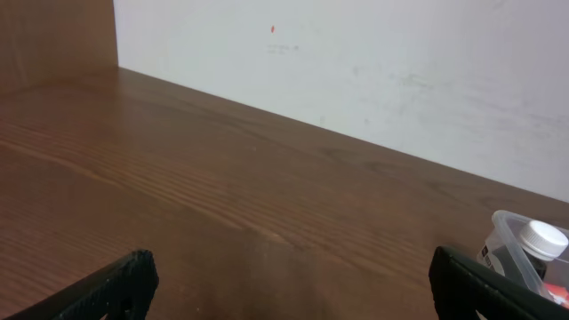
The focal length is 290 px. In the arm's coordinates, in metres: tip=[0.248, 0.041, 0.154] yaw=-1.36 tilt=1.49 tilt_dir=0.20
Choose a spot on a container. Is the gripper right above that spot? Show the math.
Container: at (502, 240)
Spot straight below the gripper: below the picture
Error right in the picture ≈ 0.227 m
Error up in the picture ≈ 0.129 m
Picture right, in the arm's axes = (cos(yaw), sin(yaw)) = (cos(-1.36), sin(-1.36)) = (0.209, -0.978)
Picture up, in the arm's axes = (-sin(yaw), cos(yaw)) = (0.978, 0.209)
Move = error right · picture right + error up · picture up = 0.227 · (0.209, -0.978) + 0.129 · (0.978, 0.209) = (0.174, -0.195) m
Goal = tip + move = (0.248, 0.041) + (0.174, -0.195) = (0.422, -0.154) m
Length of the move = √(0.174² + (-0.195)²) = 0.261 m
Lined up (within 0.02 m)? 0.261 ≥ 0.02, so no
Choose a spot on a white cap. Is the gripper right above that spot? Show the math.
White cap: at (544, 241)
Spot straight below the gripper: below the picture
Error right in the picture ≈ 0.238 m
Error up in the picture ≈ 0.111 m
Picture right, in the arm's axes = (cos(yaw), sin(yaw)) = (cos(-1.36), sin(-1.36)) = (0.209, -0.978)
Picture up, in the arm's axes = (-sin(yaw), cos(yaw)) = (0.978, 0.209)
Move = error right · picture right + error up · picture up = 0.238 · (0.209, -0.978) + 0.111 · (0.978, 0.209) = (0.158, -0.210) m
Goal = tip + move = (0.248, 0.041) + (0.158, -0.210) = (0.406, -0.169) m
Length of the move = √(0.158² + (-0.210)²) = 0.263 m
Lined up (within 0.02 m)? 0.263 ≥ 0.02, so no
